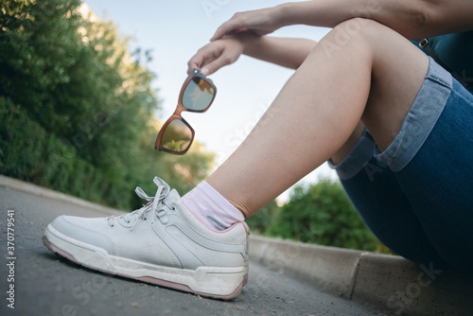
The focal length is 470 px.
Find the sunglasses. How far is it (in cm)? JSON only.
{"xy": [188, 102], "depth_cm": 78.2}
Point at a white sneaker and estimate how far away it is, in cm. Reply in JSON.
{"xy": [158, 247], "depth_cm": 58.5}
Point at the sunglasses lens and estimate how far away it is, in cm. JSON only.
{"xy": [198, 95], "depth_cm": 78.4}
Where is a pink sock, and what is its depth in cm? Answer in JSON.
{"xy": [211, 207], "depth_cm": 59.2}
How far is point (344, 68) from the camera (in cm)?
58.7
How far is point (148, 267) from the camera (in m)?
0.58
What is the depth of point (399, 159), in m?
0.57
